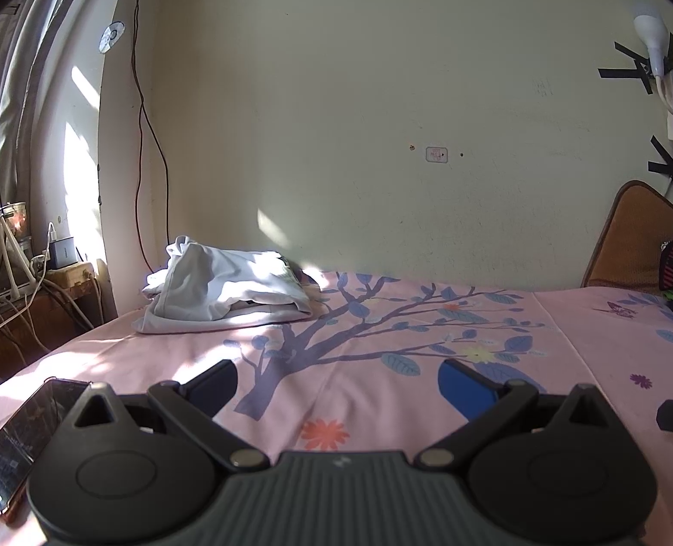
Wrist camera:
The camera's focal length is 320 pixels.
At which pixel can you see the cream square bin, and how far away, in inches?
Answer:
Can't see any cream square bin
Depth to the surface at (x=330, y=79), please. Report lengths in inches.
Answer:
18.3 inches
